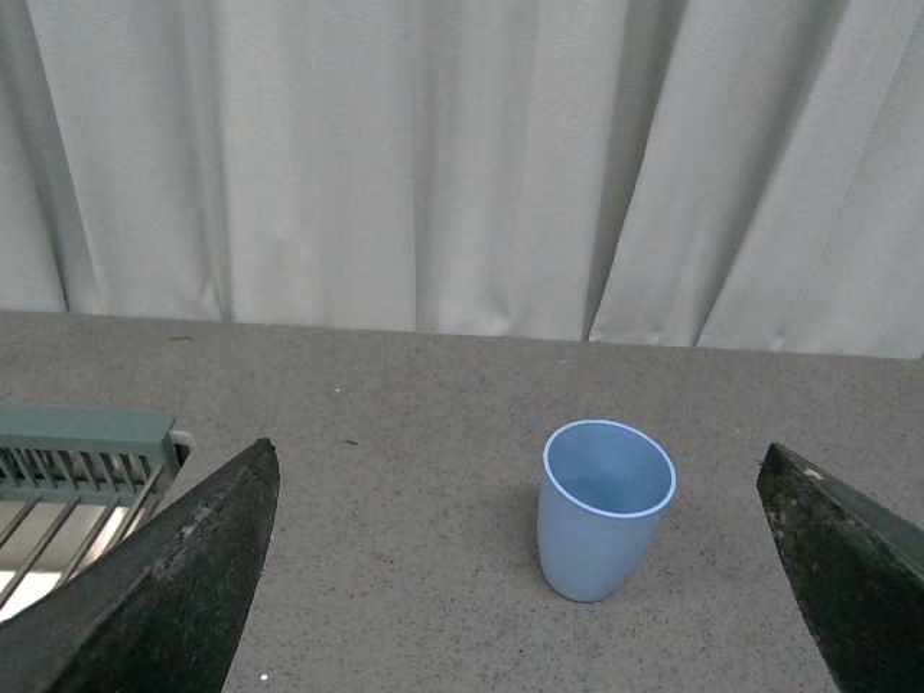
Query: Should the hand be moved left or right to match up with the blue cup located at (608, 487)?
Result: Relative to the gripper, the blue cup located at (608, 487) is on the right.
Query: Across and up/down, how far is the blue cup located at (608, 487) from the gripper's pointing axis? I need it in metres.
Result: The in-plane displacement from the gripper axis to the blue cup located at (608, 487) amounts to 0.091 metres to the right and 0.204 metres down.
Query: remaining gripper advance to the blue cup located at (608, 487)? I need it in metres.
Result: Depth-wise, along the approach, the blue cup located at (608, 487) lies in front of the fingers by 0.217 metres.
